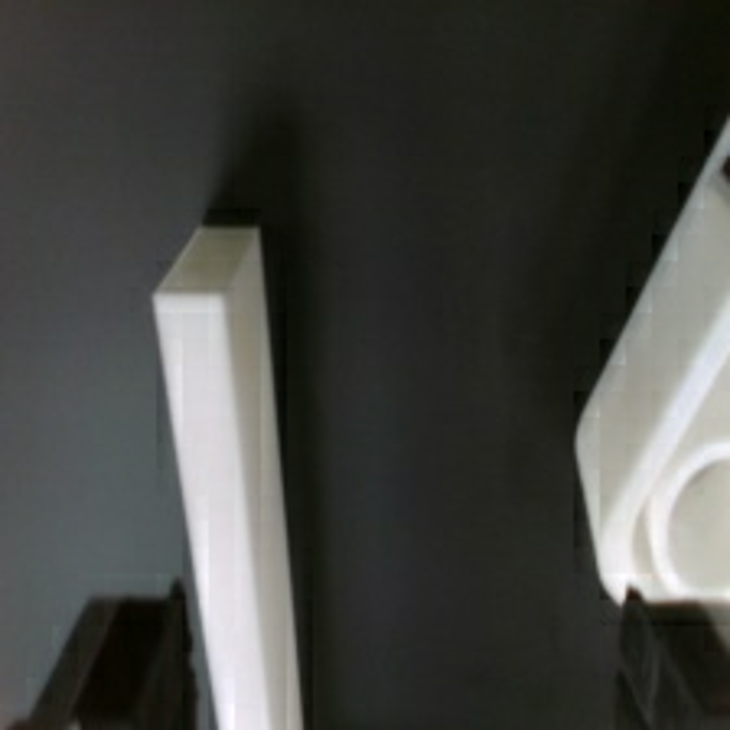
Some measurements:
The difference in camera distance, the surface at column 506, row 646 minus the surface at column 682, row 223, is 2 inches.
Looking through the camera, the surface at column 646, row 252 is about 6 inches away.
From the surface at column 516, row 650 to the surface at column 584, row 405 it is 3 inches.
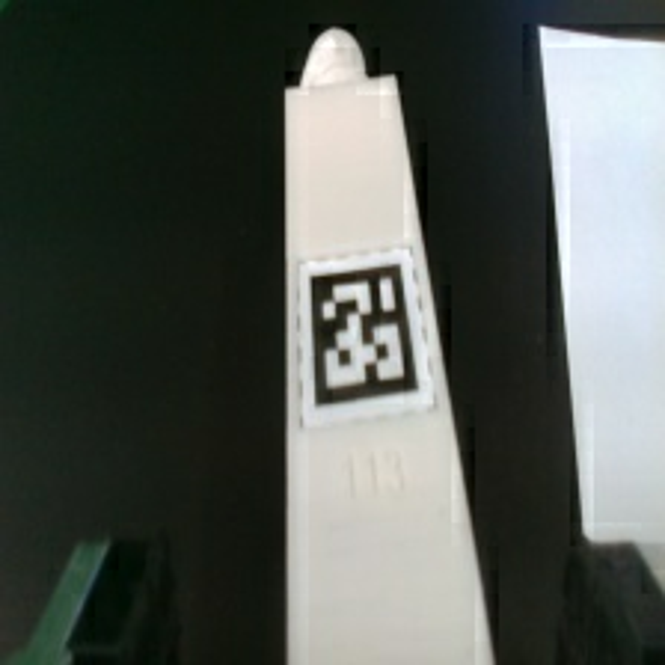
The difference in camera distance, the surface at column 541, row 114 minus the surface at column 316, row 63, is 1 inch.
Looking through the camera, the surface at column 586, row 411 is about 5 inches away.
From the surface at column 123, row 170 to the surface at column 586, row 411 it is 6 inches.
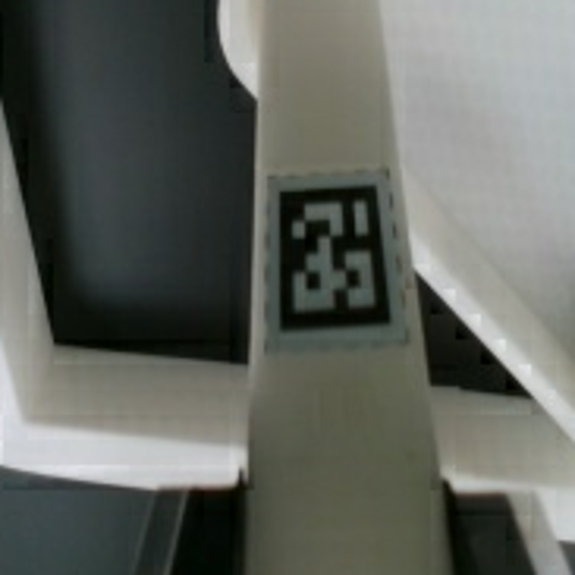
Looking through the camera, the surface at column 567, row 124 is about 7 inches away.
From the surface at column 240, row 10 to the surface at column 476, row 199 it is 4 inches.
